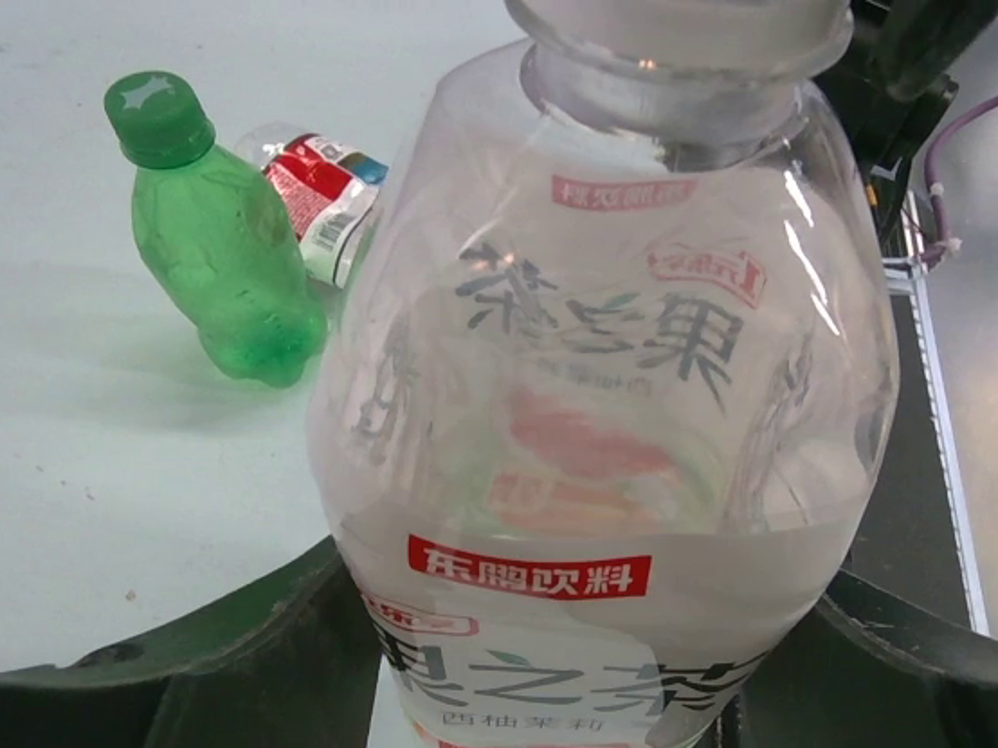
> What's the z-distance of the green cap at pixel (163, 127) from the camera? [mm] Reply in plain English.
Relative to the camera, the green cap at pixel (163, 127) sits at a depth of 244 mm.
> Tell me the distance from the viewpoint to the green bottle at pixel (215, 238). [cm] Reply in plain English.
The green bottle at pixel (215, 238) sits 27.8 cm from the camera.
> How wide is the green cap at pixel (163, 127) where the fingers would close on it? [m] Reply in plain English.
The physical width of the green cap at pixel (163, 127) comes out to 0.029 m.
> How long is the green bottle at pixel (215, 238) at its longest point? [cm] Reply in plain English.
The span of the green bottle at pixel (215, 238) along its longest direction is 15.0 cm.
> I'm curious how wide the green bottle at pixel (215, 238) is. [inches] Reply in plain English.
The real-world width of the green bottle at pixel (215, 238) is close to 2.3 in.
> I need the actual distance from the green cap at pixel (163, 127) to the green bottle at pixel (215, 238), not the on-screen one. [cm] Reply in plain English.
The straight-line distance between the green cap at pixel (163, 127) and the green bottle at pixel (215, 238) is 4.5 cm.
